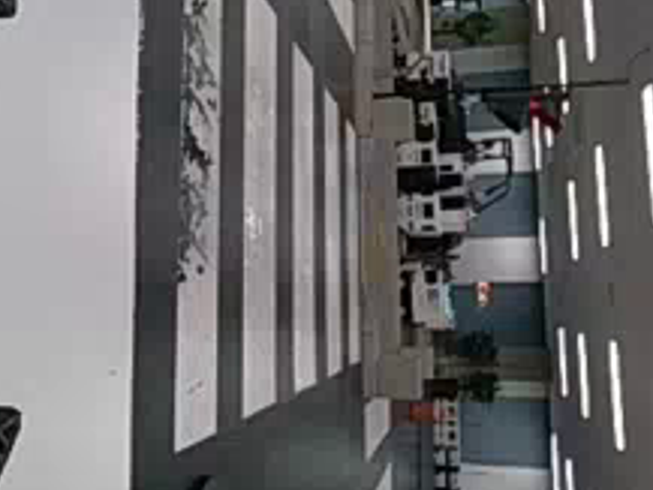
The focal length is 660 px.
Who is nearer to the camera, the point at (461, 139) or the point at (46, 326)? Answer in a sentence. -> In the depth comparison of the point at (461, 139) and the point at (46, 326), the closer one is the point at (46, 326).
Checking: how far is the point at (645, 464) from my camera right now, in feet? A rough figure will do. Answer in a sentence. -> In this image, the depth of the point at (645, 464) is roughly 23 feet.
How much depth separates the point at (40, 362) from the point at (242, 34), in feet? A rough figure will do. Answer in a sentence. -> The distance from the camera to the point at (242, 34) exceeds that to the point at (40, 362) by 5 feet.
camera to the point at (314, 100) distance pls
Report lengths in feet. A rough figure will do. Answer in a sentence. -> From where the picture was taken, the point at (314, 100) is about 16 feet away.
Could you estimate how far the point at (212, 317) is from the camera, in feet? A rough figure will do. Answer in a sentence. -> The distance from the camera to the point at (212, 317) is 9 feet.
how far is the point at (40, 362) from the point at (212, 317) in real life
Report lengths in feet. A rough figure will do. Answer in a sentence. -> Measured point to point, the point at (212, 317) and the point at (40, 362) are 4 feet apart.
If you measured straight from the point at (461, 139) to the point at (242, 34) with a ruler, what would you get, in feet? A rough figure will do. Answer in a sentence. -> The actual distance between the point at (461, 139) and the point at (242, 34) is close to 25 feet.
